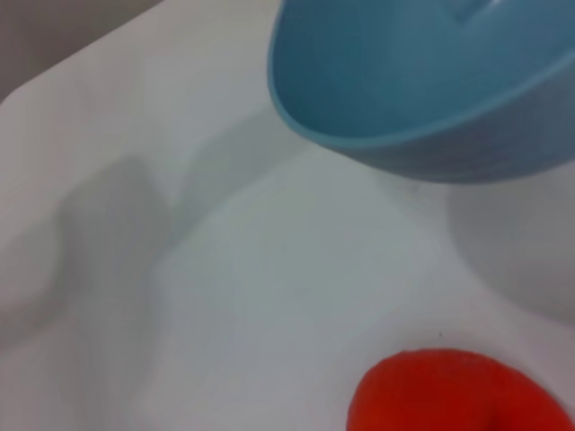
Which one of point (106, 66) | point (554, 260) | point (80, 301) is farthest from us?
point (106, 66)

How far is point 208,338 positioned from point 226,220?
84mm

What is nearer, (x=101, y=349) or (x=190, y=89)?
(x=101, y=349)

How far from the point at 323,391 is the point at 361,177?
0.445ft

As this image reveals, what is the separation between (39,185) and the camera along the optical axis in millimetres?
466

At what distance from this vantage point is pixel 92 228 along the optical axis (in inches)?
16.00

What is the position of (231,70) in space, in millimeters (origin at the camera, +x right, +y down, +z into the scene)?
(-53, -125, 464)

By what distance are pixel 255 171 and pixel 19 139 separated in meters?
0.279

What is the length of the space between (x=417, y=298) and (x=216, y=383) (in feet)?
0.376

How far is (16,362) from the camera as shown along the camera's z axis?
0.353m

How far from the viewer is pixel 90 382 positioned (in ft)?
1.056

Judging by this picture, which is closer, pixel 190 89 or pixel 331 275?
pixel 331 275

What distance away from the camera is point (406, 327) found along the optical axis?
0.270 metres

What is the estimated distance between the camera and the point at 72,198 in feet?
1.436

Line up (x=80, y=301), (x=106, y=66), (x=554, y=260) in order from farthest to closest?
(x=106, y=66)
(x=80, y=301)
(x=554, y=260)

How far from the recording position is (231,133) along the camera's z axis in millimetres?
414

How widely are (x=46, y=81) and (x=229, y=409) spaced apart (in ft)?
1.460

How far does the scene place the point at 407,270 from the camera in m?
0.288

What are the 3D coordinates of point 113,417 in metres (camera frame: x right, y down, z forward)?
(-0.098, 0.110, 0.300)

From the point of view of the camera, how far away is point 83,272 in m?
0.381

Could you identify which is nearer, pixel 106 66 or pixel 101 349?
pixel 101 349

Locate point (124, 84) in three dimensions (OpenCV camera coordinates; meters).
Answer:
(-0.159, -0.124, 0.515)

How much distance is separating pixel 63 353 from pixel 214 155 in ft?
0.550
